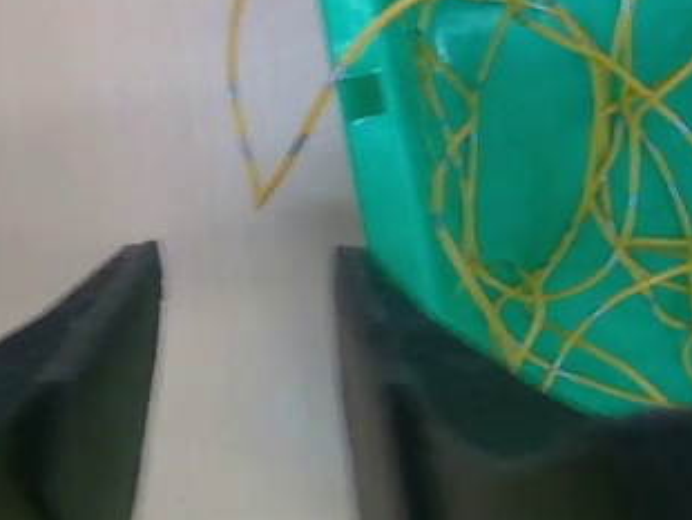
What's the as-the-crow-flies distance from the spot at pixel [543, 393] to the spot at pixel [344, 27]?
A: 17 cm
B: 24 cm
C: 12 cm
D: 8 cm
D

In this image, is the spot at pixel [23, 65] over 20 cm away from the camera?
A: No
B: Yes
B

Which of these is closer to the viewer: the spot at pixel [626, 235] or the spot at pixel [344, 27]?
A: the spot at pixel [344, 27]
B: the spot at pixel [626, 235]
A

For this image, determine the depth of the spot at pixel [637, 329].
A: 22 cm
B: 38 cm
A

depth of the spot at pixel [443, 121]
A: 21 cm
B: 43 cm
A

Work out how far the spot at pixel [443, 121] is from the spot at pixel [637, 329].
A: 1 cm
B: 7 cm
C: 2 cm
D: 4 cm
B

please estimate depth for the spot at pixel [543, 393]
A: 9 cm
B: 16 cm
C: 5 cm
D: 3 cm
A

